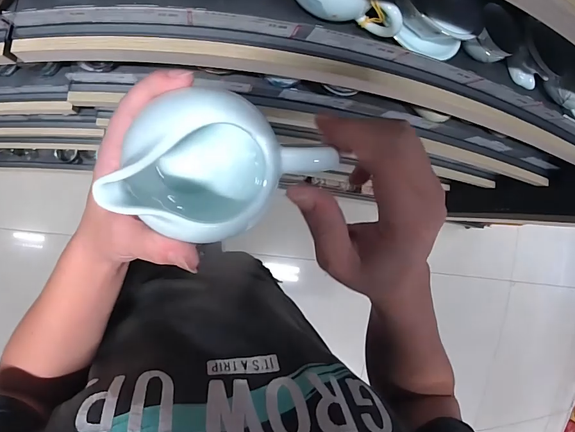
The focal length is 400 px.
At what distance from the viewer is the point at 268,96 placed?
54.3 cm

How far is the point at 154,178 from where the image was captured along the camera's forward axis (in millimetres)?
229

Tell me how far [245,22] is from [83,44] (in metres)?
0.15

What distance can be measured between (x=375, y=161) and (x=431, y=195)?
0.144ft

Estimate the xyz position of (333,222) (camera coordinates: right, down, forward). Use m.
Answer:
(0.026, 0.003, 0.221)

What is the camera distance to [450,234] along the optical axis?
156.9cm

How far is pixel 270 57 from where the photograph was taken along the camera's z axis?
13.63 inches

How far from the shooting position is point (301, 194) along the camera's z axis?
0.680 ft

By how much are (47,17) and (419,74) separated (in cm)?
37.7

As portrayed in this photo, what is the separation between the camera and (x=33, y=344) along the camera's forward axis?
0.28m

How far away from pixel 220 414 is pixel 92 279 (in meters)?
0.14

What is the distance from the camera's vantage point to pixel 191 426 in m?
0.21

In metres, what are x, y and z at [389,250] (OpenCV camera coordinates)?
(0.059, 0.018, 0.219)

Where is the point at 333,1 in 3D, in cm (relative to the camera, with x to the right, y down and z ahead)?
(5.2, -18.6, 31.0)

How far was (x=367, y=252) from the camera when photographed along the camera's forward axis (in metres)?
0.23

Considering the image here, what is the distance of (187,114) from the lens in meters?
0.17
